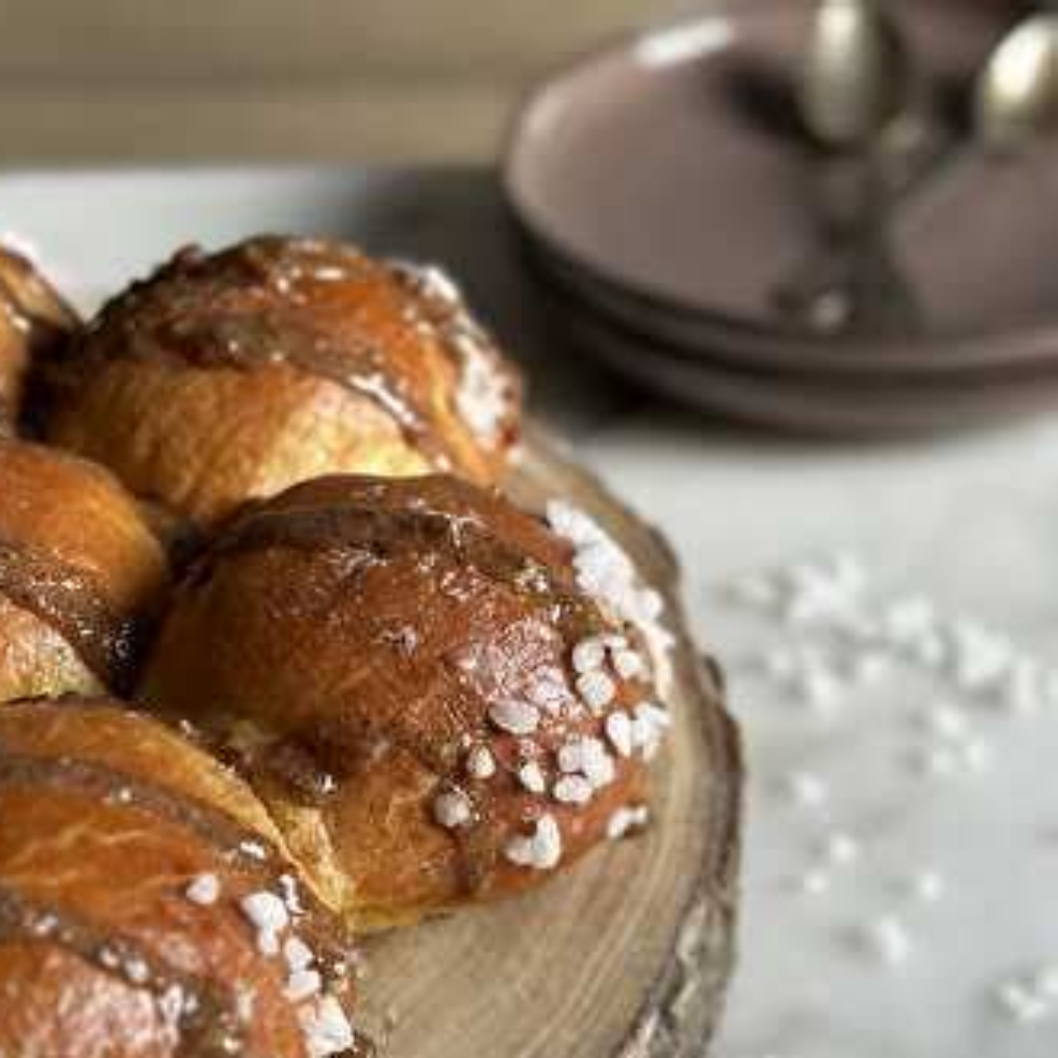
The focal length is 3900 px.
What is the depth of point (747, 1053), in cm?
73.6
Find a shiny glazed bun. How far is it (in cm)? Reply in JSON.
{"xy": [419, 683], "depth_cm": 63.9}
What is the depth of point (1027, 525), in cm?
87.9
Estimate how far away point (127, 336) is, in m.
0.703
